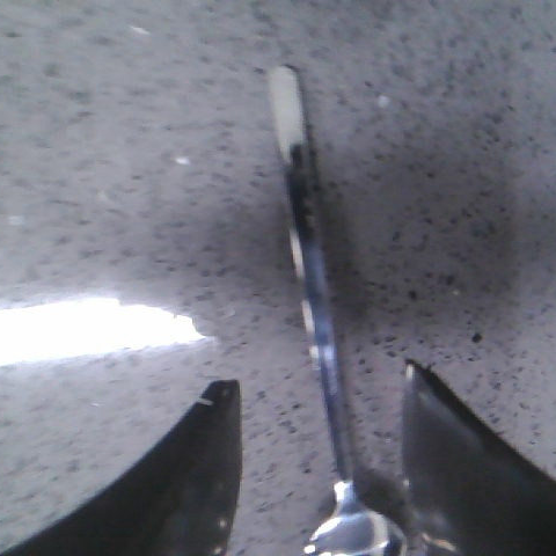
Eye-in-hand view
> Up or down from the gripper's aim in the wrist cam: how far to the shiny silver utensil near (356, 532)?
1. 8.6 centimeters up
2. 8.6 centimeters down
2
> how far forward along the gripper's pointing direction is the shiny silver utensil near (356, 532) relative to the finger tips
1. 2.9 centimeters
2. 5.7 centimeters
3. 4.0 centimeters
2
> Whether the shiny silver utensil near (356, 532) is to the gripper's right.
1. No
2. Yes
2
